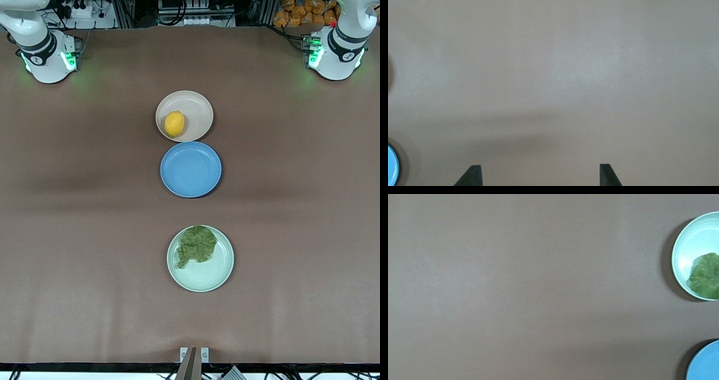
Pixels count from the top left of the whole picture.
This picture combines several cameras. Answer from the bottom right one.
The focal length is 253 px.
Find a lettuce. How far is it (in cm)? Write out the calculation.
Pixel: (708, 275)
Opposite edges: (706, 254), (706, 297)
Size in the image = 297 − 254 = 43 px
True size ≈ 10.1 cm
Distance = focal length × true size / size in the image = 253 × 10.1 / 43 = 59.4 cm
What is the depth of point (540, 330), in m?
0.62
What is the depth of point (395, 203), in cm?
60.2
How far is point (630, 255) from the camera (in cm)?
59.9
